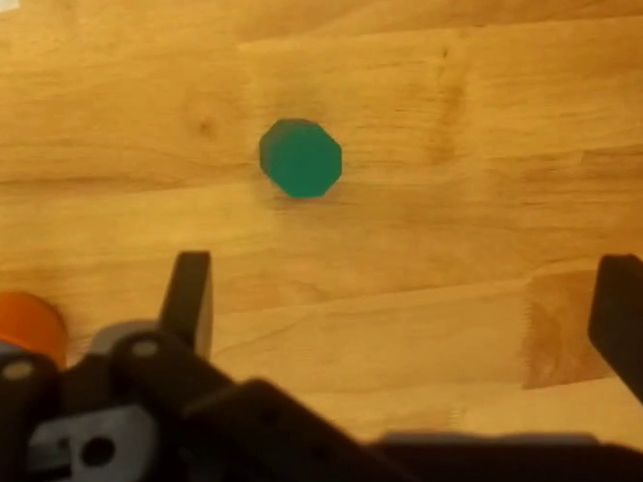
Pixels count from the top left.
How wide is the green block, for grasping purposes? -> roughly 0.045 metres
